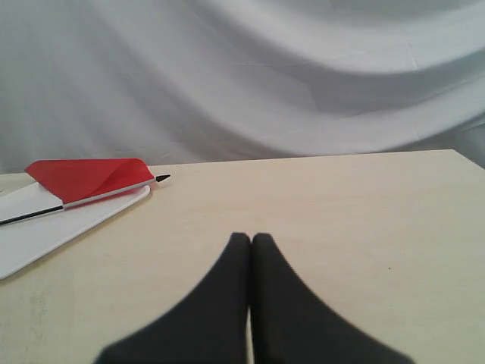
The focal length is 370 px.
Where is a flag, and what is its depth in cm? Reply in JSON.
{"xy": [88, 177], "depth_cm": 59.4}
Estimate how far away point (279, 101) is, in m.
1.172
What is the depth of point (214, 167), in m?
0.680
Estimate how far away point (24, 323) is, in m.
0.367
